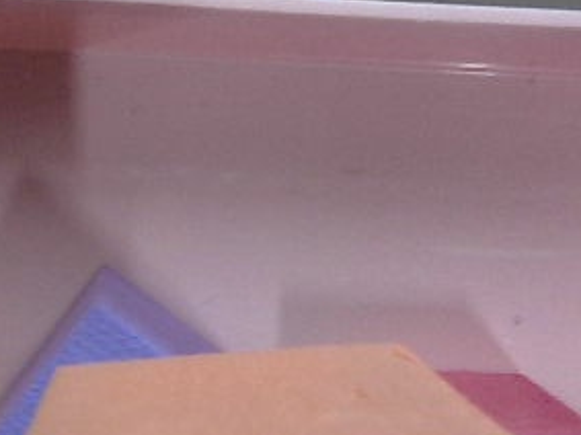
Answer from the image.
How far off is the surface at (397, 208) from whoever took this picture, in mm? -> About 340 mm.
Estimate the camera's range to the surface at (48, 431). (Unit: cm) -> About 14.6 cm.
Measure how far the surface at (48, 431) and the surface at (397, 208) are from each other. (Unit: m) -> About 0.211 m.
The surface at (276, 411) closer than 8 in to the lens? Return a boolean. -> True
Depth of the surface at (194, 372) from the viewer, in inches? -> About 6.6 in.
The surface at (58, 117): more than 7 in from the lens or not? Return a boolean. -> True
